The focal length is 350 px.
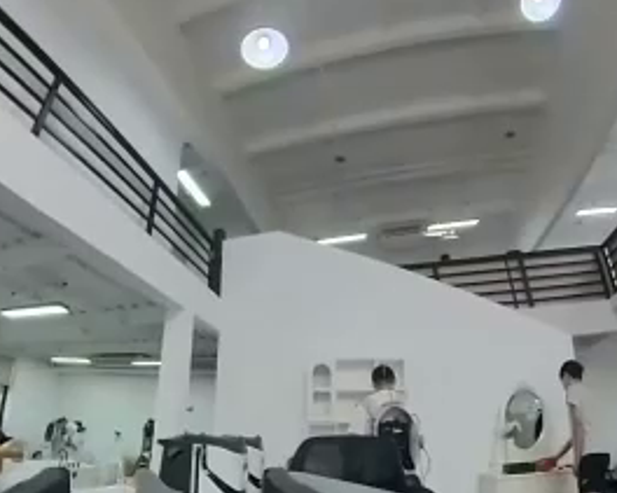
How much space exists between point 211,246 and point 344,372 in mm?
2841

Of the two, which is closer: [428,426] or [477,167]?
[428,426]

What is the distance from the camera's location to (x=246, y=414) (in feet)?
13.50

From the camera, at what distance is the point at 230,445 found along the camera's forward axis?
2.78 m

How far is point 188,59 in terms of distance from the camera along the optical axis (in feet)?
18.03

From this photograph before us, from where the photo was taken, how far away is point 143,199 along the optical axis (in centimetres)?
371.8

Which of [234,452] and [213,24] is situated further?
[213,24]

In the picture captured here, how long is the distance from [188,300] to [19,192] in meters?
2.50

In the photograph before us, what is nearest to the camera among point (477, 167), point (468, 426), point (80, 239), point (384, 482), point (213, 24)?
point (384, 482)

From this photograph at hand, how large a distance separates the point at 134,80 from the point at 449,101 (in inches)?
233.54

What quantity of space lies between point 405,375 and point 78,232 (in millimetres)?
3722

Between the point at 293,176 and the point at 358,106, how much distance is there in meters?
2.21

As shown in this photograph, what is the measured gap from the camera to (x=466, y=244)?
34.884 feet

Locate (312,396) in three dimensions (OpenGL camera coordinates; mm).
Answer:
(113, -1689, -3977)

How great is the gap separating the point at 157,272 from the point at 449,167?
24.574ft

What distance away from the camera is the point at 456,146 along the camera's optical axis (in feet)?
26.93

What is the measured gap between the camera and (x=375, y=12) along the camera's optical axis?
570.2 cm

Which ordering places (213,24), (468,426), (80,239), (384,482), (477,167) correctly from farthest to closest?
(477,167) > (213,24) > (468,426) > (80,239) > (384,482)

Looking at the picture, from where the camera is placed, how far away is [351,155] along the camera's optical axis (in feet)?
27.05

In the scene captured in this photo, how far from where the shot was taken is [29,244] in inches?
106.31

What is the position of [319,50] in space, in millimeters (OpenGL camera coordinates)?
(360, 3395, -6171)

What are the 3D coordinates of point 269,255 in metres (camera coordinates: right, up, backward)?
(-0.548, -0.133, -5.261)

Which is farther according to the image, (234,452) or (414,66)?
(414,66)
